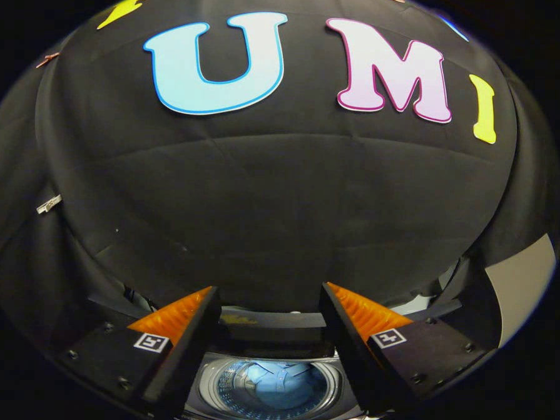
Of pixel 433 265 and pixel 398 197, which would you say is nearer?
pixel 398 197

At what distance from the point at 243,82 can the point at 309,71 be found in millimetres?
145

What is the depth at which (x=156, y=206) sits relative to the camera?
0.49m

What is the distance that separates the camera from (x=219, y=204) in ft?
1.63

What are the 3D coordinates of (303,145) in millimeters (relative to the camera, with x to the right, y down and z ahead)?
(54, -164, 434)

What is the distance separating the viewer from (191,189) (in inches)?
18.54

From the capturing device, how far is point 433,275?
750mm

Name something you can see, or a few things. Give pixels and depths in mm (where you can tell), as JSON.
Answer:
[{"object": "light grey panel", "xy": [524, 279]}, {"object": "black cloth wall", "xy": [264, 218], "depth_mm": 523}]

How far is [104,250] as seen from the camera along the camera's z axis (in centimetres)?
53.3

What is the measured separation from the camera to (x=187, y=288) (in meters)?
0.68

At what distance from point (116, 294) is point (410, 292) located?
1456mm

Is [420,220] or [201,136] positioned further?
[420,220]

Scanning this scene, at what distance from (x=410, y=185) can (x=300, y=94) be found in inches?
15.45

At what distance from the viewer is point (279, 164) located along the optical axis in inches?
17.87

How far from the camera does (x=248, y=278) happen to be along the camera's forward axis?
2.103 feet

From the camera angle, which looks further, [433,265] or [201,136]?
[433,265]

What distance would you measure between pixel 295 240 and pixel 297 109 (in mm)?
387

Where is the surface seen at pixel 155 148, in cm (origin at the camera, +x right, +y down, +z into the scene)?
(-29.7, -17.2, 40.8)
